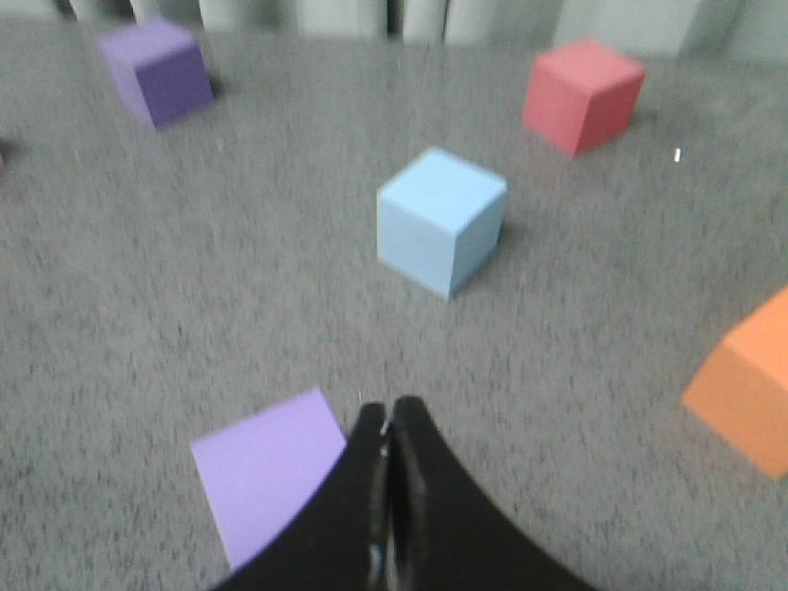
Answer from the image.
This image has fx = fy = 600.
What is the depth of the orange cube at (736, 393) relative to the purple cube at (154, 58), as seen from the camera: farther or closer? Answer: closer
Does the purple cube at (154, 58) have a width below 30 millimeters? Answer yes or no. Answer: no
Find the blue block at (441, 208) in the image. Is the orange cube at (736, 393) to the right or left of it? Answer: right
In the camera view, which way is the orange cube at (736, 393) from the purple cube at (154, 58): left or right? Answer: right
